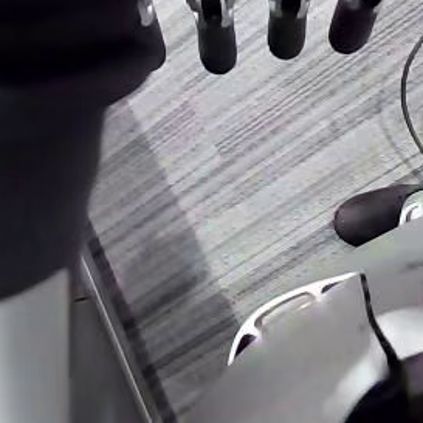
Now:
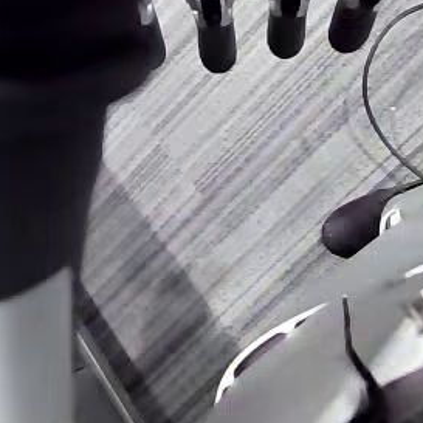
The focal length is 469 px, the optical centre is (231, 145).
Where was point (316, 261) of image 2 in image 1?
[324, 242]
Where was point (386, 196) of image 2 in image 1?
[407, 191]
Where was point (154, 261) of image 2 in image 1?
[163, 212]
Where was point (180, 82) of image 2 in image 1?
hidden
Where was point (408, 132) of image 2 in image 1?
out of view
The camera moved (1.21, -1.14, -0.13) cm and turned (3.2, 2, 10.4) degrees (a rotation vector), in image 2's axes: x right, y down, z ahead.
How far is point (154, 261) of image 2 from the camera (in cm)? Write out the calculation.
Same point in image 1: (163, 212)
Lens distortion: small
Corrected for the turn = (163, 212) rotated by (-3.2, -2, -10.4) degrees = (161, 252)
Parallax in y = 252 − 261 = -9 px, too small to triangulate
Depth by eye ≈ 70.0 cm
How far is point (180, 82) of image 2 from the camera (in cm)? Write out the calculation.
Same point in image 1: hidden, so can't triangulate
Depth by eye ≈ 72.9 cm
